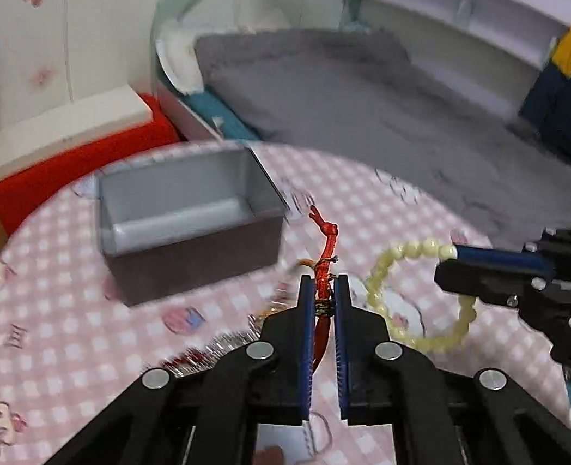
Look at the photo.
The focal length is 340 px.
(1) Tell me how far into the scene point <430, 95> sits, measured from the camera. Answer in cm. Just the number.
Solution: 114.5
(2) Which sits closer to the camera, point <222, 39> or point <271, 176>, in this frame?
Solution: point <271, 176>
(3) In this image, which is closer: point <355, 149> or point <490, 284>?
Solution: point <490, 284>
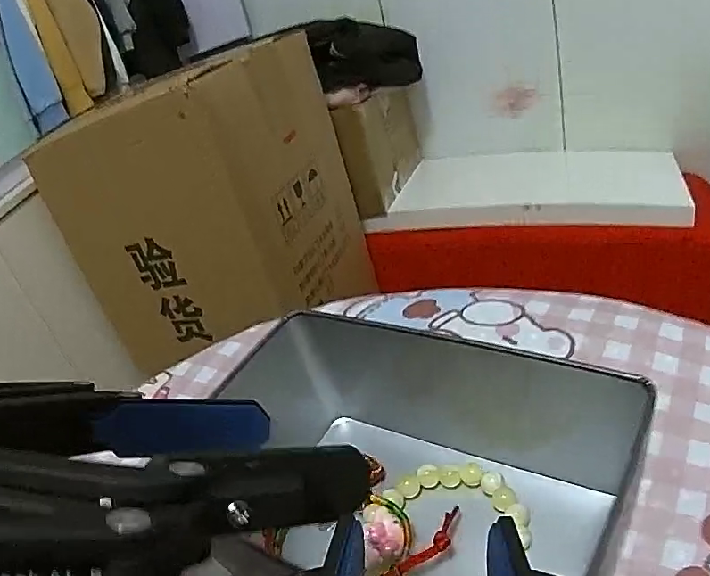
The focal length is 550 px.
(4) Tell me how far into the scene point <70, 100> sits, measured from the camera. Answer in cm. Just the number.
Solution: 97.7
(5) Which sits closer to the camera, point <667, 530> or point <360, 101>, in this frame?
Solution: point <667, 530>
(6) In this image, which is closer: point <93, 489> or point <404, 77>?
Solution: point <93, 489>
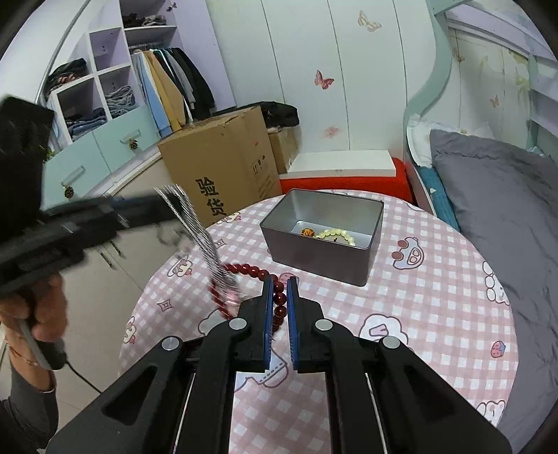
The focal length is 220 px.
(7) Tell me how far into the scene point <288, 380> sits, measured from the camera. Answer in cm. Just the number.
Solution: 18.2
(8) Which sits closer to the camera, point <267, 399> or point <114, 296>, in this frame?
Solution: point <267, 399>
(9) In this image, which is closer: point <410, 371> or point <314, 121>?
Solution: point <410, 371>
